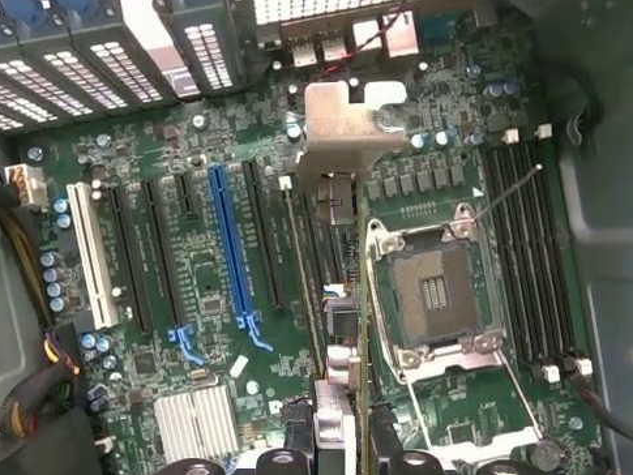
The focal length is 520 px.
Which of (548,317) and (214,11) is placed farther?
(548,317)

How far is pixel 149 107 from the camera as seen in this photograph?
30.9 cm

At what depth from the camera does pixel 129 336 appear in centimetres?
30.7

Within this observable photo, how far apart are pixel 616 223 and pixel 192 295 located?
0.244m

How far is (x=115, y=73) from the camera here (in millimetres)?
251

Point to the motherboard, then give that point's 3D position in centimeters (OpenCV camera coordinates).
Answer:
(206,306), at (-6.6, 4.2, 30.9)

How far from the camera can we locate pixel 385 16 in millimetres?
291

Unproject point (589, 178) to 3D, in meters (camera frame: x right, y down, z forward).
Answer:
(0.158, -0.034, 0.302)

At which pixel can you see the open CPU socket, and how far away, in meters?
[433,286], 0.315 meters

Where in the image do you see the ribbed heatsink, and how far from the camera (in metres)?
[195, 424], 0.302 metres

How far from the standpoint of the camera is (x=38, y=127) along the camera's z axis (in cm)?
30.2

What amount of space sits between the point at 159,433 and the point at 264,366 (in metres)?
0.076

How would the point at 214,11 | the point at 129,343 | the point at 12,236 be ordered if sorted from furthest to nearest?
1. the point at 129,343
2. the point at 12,236
3. the point at 214,11

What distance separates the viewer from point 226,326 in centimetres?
31.0

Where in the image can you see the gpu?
(337, 377)

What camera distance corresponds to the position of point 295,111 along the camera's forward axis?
0.316m

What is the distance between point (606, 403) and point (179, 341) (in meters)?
0.264

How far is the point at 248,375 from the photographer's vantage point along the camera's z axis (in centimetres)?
30.9

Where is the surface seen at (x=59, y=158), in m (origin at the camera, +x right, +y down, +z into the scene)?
(-0.155, -0.047, 0.308)

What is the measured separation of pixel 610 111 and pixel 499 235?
0.292 ft

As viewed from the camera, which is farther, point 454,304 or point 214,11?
point 454,304
